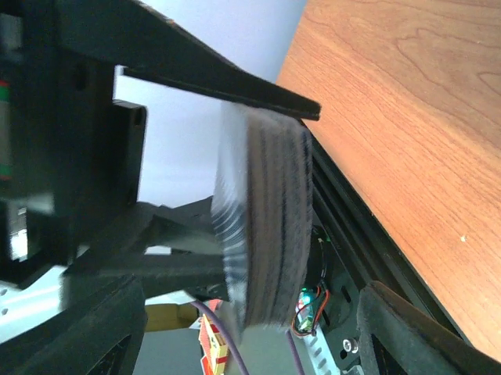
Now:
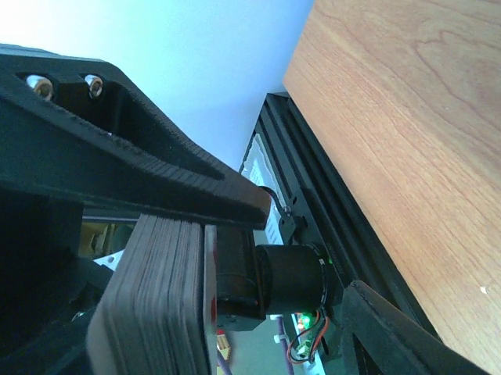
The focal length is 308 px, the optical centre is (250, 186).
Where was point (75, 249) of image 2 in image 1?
moved
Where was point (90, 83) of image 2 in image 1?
moved
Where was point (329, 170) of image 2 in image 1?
[323, 160]
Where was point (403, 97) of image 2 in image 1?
[387, 86]
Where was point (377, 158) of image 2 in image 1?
[367, 142]
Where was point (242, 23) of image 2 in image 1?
[237, 31]
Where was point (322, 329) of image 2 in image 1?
[323, 302]
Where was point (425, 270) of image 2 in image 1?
[414, 232]
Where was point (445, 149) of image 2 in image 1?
[426, 126]
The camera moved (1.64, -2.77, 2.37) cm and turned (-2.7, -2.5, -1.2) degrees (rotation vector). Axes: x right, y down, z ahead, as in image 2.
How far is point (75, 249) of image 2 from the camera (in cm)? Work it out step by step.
In image 1: it moved, so can't triangulate
Depth ≈ 14.0 cm
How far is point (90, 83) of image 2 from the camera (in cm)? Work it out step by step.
In image 1: it moved, so can't triangulate
Depth ≈ 8.8 cm
